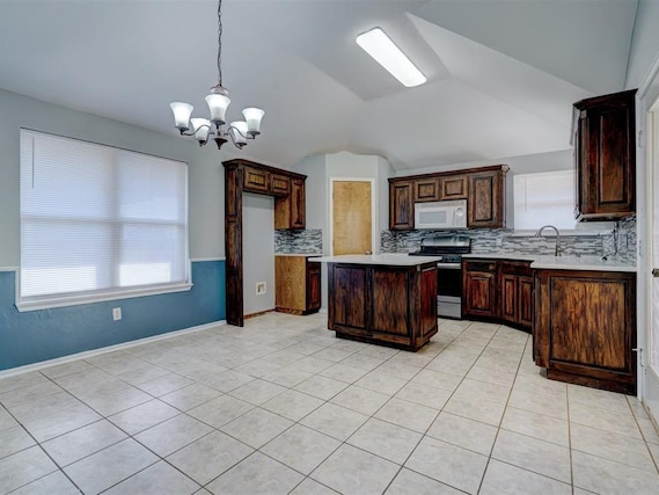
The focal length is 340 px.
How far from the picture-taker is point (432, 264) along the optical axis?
3.77 meters

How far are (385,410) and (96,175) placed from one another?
3473 millimetres

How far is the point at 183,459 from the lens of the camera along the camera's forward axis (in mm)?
1707

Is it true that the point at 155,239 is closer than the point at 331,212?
Yes

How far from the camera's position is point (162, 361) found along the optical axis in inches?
124

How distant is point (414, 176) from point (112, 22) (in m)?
4.27

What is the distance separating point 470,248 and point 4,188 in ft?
18.3

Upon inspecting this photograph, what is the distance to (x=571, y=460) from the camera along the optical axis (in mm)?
1758

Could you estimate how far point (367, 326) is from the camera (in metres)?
3.65

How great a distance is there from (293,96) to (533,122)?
2999 mm

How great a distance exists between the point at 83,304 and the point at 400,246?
14.9 ft

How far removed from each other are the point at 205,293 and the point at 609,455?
4050mm

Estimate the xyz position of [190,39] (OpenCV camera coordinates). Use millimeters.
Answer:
(-1236, -1837, 2966)

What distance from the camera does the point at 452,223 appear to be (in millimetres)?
5202

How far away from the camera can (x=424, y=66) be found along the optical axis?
12.2 feet

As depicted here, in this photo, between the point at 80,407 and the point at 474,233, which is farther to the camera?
the point at 474,233

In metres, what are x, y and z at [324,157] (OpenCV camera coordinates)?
(-0.08, -1.44, 5.45)

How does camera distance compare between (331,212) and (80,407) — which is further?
(331,212)

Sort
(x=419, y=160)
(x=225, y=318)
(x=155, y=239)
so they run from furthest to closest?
(x=419, y=160)
(x=225, y=318)
(x=155, y=239)

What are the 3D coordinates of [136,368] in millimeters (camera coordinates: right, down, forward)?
(-1734, 1077, 2972)

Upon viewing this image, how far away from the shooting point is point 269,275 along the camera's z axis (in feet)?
18.0

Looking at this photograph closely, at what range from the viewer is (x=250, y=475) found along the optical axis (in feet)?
5.23

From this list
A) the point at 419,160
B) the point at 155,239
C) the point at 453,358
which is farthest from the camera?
the point at 419,160
